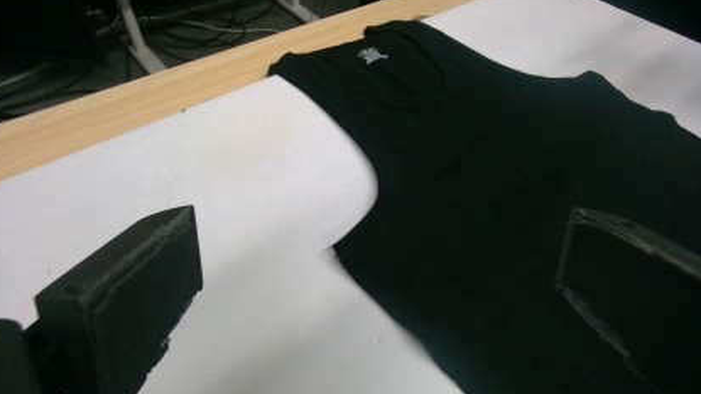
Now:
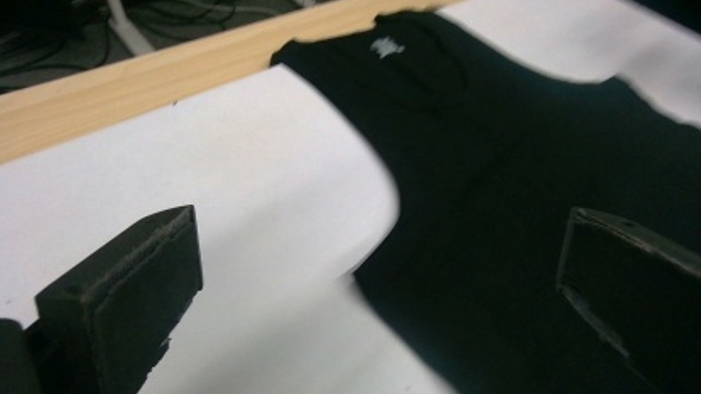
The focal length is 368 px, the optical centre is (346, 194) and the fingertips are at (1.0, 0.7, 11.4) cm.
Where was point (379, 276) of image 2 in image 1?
[357, 249]
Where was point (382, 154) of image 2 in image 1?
[363, 148]
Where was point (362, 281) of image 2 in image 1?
[340, 253]
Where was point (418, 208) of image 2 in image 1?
[393, 193]
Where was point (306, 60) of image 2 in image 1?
[299, 69]
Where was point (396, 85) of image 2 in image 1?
[379, 87]
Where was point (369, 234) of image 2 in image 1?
[350, 214]
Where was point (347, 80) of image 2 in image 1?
[335, 85]
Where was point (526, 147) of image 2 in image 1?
[498, 137]
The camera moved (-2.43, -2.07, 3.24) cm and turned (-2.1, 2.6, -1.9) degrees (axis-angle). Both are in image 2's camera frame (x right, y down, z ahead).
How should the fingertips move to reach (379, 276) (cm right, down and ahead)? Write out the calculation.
Match in image 1: (357, 249)
Lens distortion: small
Corrected for the turn = (357, 249) rotated by (2.1, -2.6, 1.9) degrees = (339, 235)
Parallax in y = 235 - 276 = -41 px
Pixels from centre = 235 - 194 = 41 px
Depth = (focal length × move down - pixels from centre × move ahead) / parallax = (368 × (-2.07) - 41 × 3.24) / (-41) = (-761.76 - 132.84) / (-41) = -894.6 / (-41) = 21.8 cm
Right of the camera = (x - centre x) × depth / focal length = (379 - 346) × 21.8 / 368 = 2.0 cm
Down from the camera = (y - centre y) × depth / focal length = (276 - 194) × 21.8 / 368 = 4.9 cm
Offset = (right, down, depth) - fingertips = (2.0, 4.9, 21.8) - (1.0, 0.7, 11.4) = (1.0, 4.2, 10.4) cm
Between the fingers? no
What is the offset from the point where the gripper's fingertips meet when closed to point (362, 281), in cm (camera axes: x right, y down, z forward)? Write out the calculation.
Match in image 1: (340, 253)
Lens distortion: small
Corrected for the turn = (340, 253) rotated by (2.1, -2.6, 1.9) degrees = (322, 239)
Parallax in y = 239 - 281 = -42 px
Pixels from centre = 239 - 194 = 45 px
Depth = (focal length × move down - pixels from centre × move ahead) / parallax = (368 × (-2.07) - 45 × 3.24) / (-42) = (-761.76 - 145.8) / (-42) = -907.56 / (-42) = 21.6 cm
Right of the camera = (x - centre x) × depth / focal length = (362 - 346) × 21.6 / 368 = 0.9 cm
Down from the camera = (y - centre y) × depth / focal length = (281 - 194) × 21.6 / 368 = 5.1 cm
Offset = (right, down, depth) - fingertips = (0.9, 5.1, 21.6) - (1.0, 0.7, 11.4) = (-0.1, 4.4, 10.2) cm
Between the fingers? no
